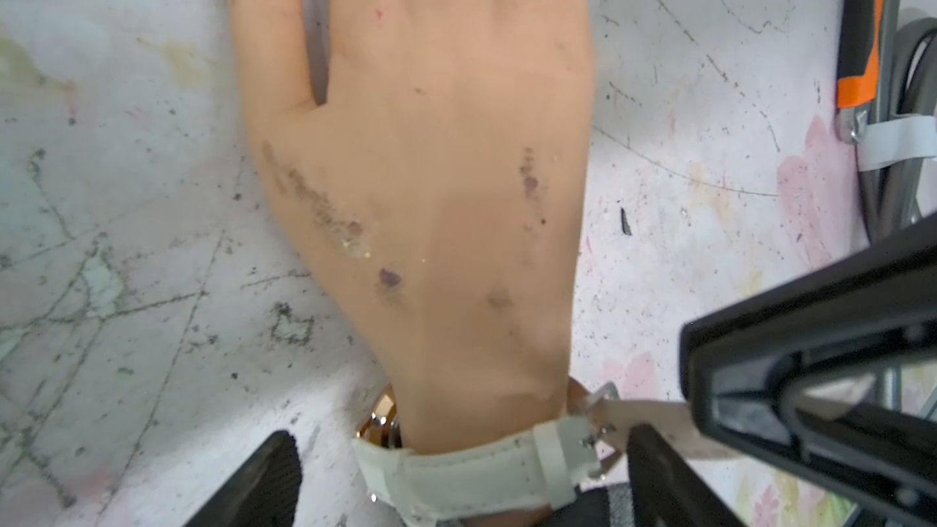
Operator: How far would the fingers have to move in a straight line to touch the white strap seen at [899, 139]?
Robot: 34.0 centimeters
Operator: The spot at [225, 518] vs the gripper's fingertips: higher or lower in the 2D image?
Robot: lower
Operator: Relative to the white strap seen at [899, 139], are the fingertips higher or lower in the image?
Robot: lower
